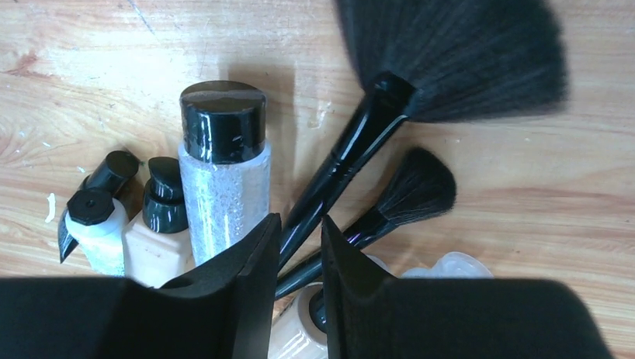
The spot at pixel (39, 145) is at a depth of 18 centimetres.
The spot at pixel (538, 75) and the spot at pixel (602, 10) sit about 2 centimetres from each other.
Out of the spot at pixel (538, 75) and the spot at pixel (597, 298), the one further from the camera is the spot at pixel (597, 298).
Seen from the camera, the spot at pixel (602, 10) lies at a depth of 10 centimetres.
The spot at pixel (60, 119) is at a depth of 16 centimetres.
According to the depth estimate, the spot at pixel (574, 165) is 12 centimetres from the camera.
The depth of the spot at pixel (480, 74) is 11 centimetres.
